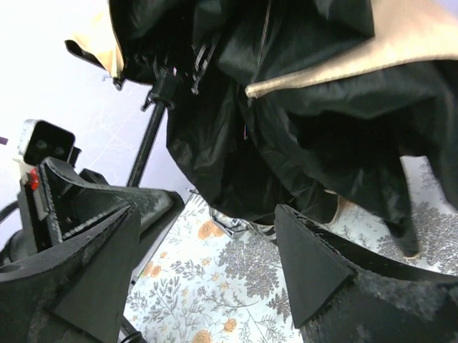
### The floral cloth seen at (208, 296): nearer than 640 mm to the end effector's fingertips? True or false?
true

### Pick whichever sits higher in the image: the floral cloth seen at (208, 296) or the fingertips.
the fingertips

